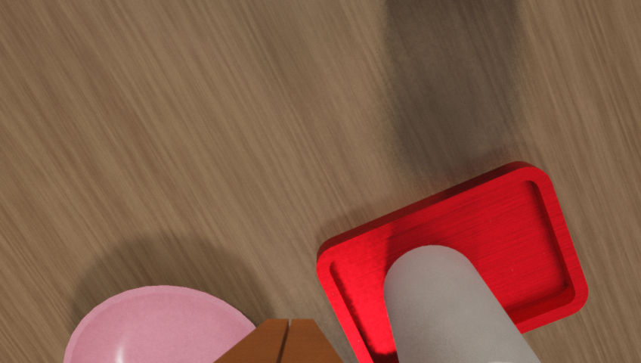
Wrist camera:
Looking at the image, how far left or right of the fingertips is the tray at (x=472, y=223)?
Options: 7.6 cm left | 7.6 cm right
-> 7.6 cm right
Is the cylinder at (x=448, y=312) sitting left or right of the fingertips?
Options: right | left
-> right
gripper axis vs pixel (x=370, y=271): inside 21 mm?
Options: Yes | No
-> No
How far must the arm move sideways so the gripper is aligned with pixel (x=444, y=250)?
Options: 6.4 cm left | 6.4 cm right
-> 6.4 cm right
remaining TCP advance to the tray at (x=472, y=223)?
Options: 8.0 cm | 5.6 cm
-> 8.0 cm
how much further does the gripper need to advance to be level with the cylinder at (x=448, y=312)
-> 2.1 cm.
